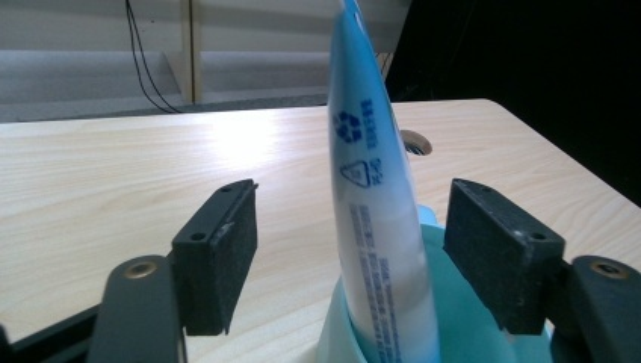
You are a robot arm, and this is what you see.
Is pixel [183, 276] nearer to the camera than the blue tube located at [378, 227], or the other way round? pixel [183, 276]
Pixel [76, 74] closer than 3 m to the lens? yes
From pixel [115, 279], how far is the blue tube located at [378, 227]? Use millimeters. 62 mm
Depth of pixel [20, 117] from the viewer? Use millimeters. 1137 mm
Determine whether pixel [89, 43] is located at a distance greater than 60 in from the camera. no
